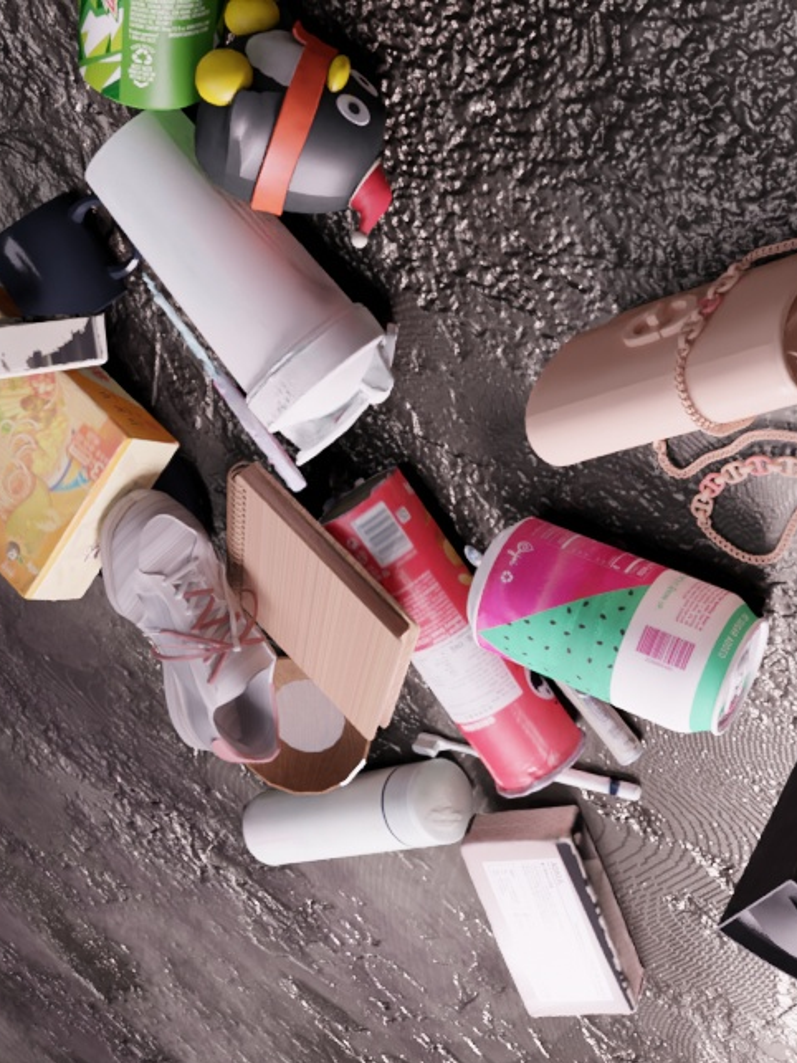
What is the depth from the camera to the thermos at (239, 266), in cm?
92.6
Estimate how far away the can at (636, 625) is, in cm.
91.9
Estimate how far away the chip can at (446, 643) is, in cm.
102.4
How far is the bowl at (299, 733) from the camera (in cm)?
120.0
